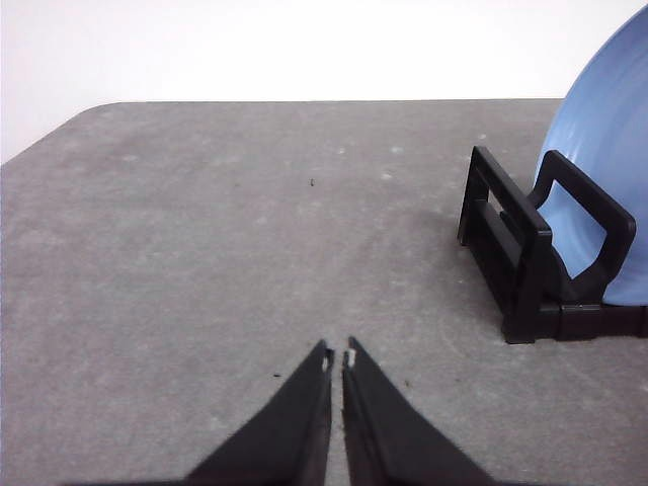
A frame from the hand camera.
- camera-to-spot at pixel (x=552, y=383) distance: 254 millimetres
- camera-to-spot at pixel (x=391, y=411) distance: 87 millimetres
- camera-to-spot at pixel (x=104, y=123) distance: 633 millimetres
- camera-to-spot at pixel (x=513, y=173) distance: 478 millimetres
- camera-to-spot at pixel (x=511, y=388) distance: 252 millimetres
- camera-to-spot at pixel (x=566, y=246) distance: 337 millimetres
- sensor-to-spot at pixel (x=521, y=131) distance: 579 millimetres
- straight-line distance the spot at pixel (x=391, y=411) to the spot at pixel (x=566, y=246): 296 millimetres
